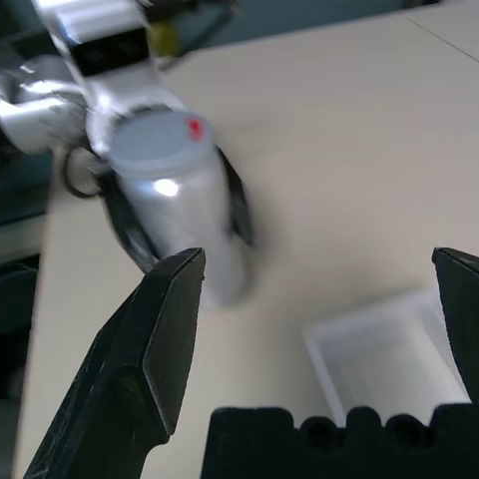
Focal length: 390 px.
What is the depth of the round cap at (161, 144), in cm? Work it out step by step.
Actual size: about 4.9 cm
Endpoints: (110, 144), (213, 144)
Size in the image = 213 - 110 = 103 px
Distance = focal length * actual size / size in the image = 390 * 4.9 / 103 = 18.6 cm
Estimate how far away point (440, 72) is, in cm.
56.0
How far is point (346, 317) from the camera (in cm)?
28.9
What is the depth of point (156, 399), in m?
0.083
